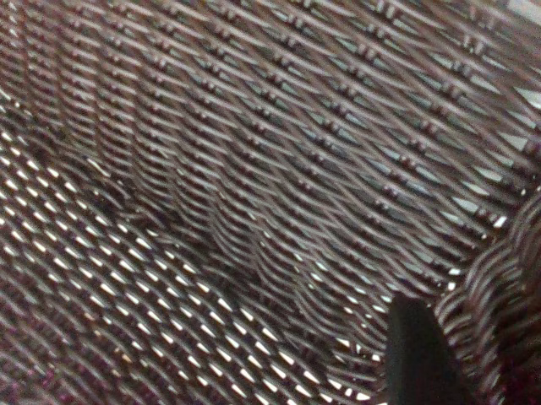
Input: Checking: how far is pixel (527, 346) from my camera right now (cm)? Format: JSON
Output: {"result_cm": 12.2}
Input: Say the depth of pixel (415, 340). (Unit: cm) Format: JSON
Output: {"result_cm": 10.4}
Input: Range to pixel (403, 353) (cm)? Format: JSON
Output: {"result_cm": 10.4}
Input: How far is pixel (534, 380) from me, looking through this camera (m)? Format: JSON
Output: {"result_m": 0.119}
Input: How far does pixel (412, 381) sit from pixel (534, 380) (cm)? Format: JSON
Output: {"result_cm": 4.8}
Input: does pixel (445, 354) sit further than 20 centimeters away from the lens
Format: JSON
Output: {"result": false}
